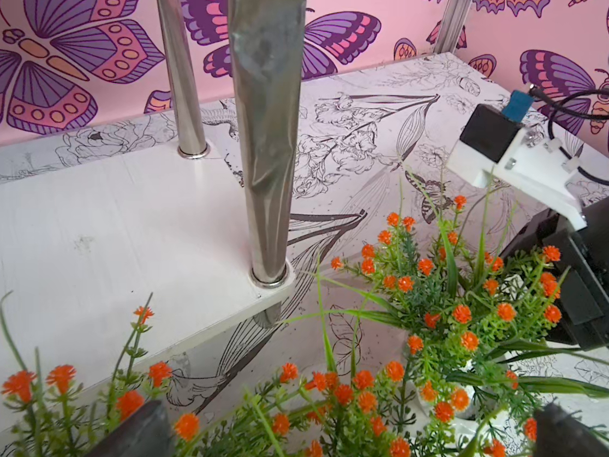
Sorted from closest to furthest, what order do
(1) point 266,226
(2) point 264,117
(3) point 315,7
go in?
(2) point 264,117 < (1) point 266,226 < (3) point 315,7

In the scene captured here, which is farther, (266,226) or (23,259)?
(23,259)

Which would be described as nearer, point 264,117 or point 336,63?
point 264,117

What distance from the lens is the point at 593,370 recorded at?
12.82 inches

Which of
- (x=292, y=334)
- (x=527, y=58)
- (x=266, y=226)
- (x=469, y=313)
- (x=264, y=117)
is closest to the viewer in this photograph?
(x=469, y=313)

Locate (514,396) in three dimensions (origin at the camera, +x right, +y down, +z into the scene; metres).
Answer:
(0.104, 0.078, 0.172)

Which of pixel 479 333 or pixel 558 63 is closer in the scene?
pixel 479 333

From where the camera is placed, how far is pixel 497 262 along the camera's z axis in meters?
0.203

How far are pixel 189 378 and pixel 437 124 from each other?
494 mm

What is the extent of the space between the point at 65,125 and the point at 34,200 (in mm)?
230

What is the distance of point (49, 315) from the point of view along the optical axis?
0.270 m

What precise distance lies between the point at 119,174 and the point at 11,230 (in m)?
0.085

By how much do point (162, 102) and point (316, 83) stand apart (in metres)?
0.241

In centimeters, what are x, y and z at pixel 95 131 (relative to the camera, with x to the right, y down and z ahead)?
(-25.6, -11.5, 49.5)

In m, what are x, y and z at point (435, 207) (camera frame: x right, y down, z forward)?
(0.169, -0.026, 0.453)

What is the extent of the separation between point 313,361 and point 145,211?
185mm

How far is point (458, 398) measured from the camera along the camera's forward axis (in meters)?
0.161

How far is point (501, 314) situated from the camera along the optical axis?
0.566 ft

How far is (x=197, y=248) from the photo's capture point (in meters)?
0.310

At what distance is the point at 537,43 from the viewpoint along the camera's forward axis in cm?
61.7

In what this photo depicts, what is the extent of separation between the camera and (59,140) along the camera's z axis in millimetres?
479

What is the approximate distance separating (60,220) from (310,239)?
0.218 m

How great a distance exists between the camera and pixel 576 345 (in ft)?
0.646
